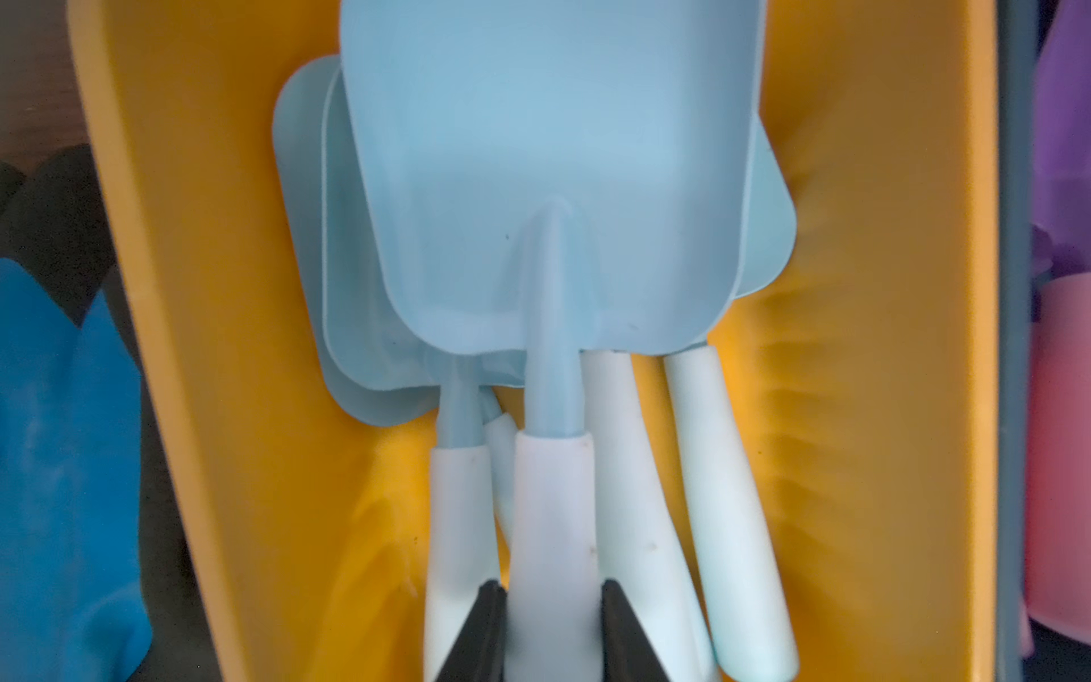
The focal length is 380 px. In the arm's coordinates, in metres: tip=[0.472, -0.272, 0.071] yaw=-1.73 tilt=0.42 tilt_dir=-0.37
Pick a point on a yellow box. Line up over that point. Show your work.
Yellow box: pixel (858, 351)
Spot straight below the gripper: (546, 586)
Gap right in the image ≈ 0.086 m
Gap up in the image ≈ 0.054 m
Image right, in the arm's axes = (cos(yaw), sin(yaw)) = (cos(-1.73), sin(-1.73)) = (-0.159, -0.987)
Image up, in the arm's axes = (-sin(yaw), cos(yaw)) = (0.987, -0.159)
Move = gap right × image right + gap up × image up = 0.086 × (-0.159, -0.987) + 0.054 × (0.987, -0.159) = (0.040, -0.093) m
Target = tip + move = (0.472, -0.272) + (0.040, -0.093) = (0.512, -0.365) m
Distance to move = √(0.040² + (-0.093)²) = 0.101 m
Lined up before moving (within 0.02 m)? 0.101 ≥ 0.02, so no
